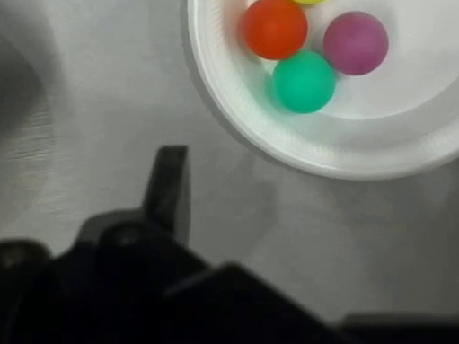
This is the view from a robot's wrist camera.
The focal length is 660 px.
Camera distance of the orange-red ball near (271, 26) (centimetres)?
37.9 centimetres from the camera.
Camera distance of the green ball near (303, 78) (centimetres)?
38.6 centimetres from the camera.
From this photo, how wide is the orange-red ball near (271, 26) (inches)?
Close to 1.5 inches.
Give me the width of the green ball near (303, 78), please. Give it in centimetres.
Probably around 3.7 centimetres.
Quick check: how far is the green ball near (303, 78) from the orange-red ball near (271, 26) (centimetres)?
Estimated: 3.6 centimetres.
